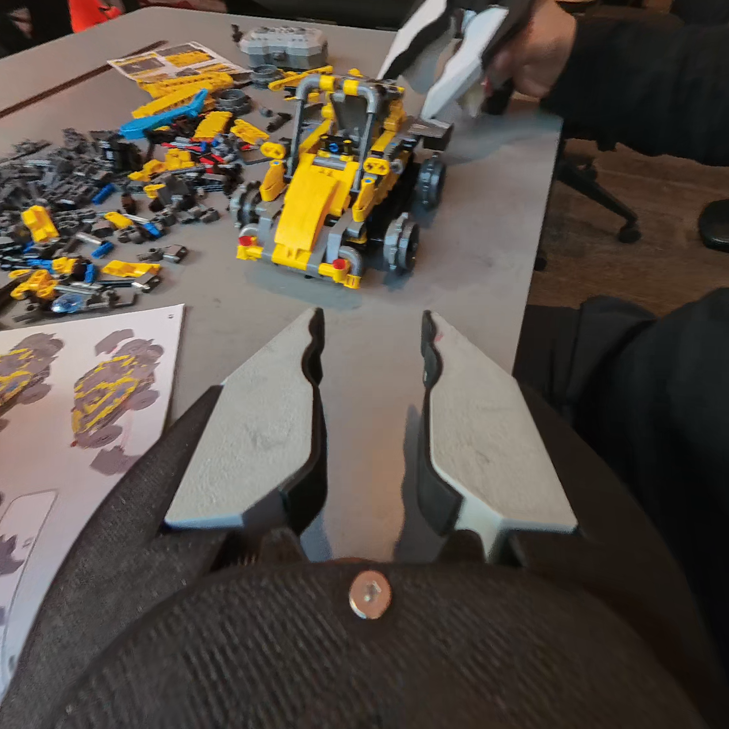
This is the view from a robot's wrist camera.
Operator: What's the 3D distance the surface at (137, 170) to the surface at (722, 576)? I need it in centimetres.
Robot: 49 centimetres.
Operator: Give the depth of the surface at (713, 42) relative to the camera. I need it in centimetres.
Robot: 28 centimetres.
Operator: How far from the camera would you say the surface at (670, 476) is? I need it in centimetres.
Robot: 20 centimetres.
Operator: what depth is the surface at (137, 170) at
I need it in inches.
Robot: 12 inches.
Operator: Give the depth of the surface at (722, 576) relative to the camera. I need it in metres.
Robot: 0.17 metres.
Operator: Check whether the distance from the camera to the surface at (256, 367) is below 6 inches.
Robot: Yes.
